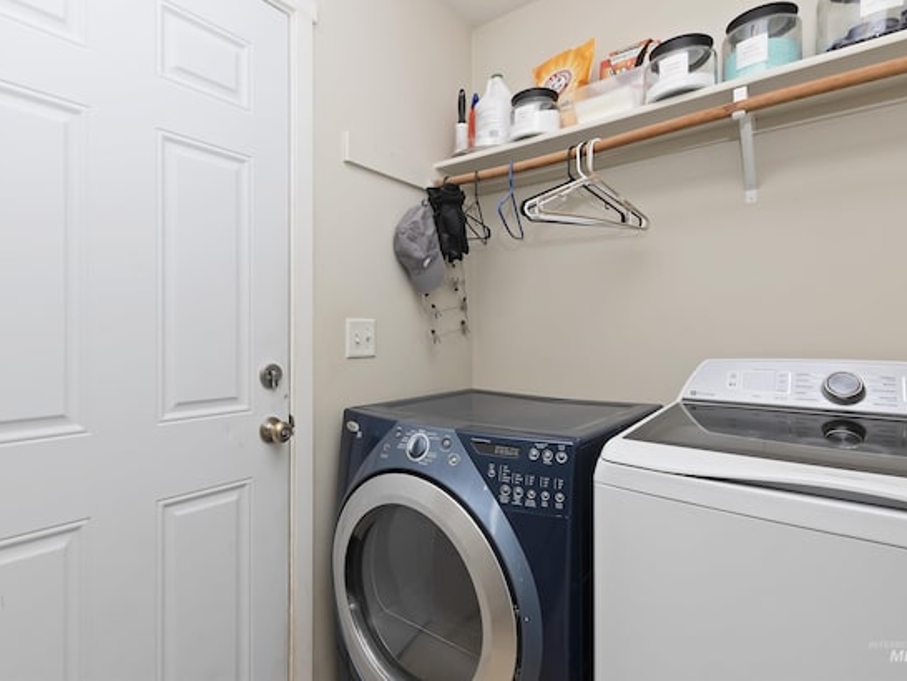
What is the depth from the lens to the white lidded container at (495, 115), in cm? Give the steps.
Opposite edges: (496, 73), (492, 146)
True span across the view ≈ 24.3 cm
Span in pixels = √((496 − 492)² + (146 − 73)²) = 73 px
Focal length ≈ 490 px
Depth = focal length × true span / span in pixels = 490 × 24.3 / 73 = 163.1 cm
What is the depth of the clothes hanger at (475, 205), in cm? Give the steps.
Opposite edges: (475, 172), (484, 244)
True span across the view ≈ 28.6 cm
Span in pixels = √((484 − 475)² + (244 − 172)²) = 73 px
Depth = focal length × true span / span in pixels = 490 × 28.6 / 73 = 192.0 cm
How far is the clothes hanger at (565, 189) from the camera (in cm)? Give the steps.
Opposite edges: (581, 143), (581, 225)
True span across the view ≈ 22.4 cm
Span in pixels = 225 − 143 = 82 px
Depth = focal length × true span / span in pixels = 490 × 22.4 / 82 = 133.9 cm
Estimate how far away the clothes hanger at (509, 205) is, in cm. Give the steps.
Opposite edges: (507, 165), (518, 240)
True span across the view ≈ 28.5 cm
Span in pixels = √((518 − 507)² + (240 − 165)²) = 76 px
Depth = focal length × true span / span in pixels = 490 × 28.5 / 76 = 183.8 cm
